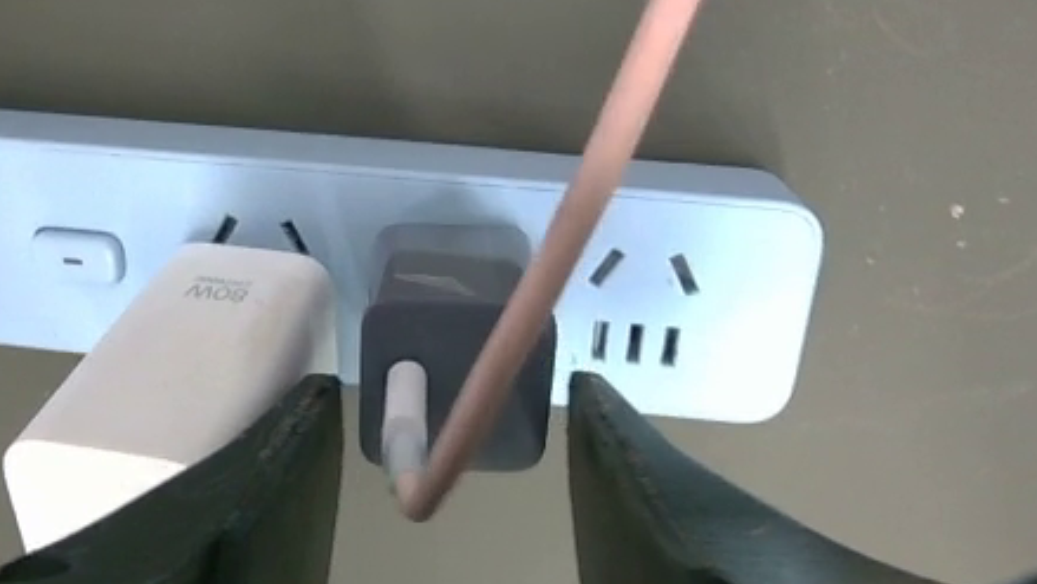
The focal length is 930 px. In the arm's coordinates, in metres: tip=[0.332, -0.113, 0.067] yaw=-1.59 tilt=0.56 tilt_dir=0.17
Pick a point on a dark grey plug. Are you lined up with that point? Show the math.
Dark grey plug: pixel (445, 287)
Going straight down, the gripper lands at: (450, 396)
Offset right in the image ≈ 0.001 m
Offset up in the image ≈ 0.022 m
Image right, in the arm's axes = (cos(yaw), sin(yaw)) = (cos(-1.59), sin(-1.59)) = (-0.019, -1.000)
Image up, in the arm's axes = (-sin(yaw), cos(yaw)) = (1.000, -0.019)
Move = offset right × image right + offset up × image up = 0.001 × (-0.019, -1.000) + 0.022 × (1.000, -0.019) = (0.022, -0.001) m
Target = tip + move = (0.332, -0.113) + (0.022, -0.001) = (0.354, -0.114) m
Distance to move = √(0.022² + (-0.001)²) = 0.022 m
Lined up (within 0.02 m)? 0.022 ≥ 0.02, so no
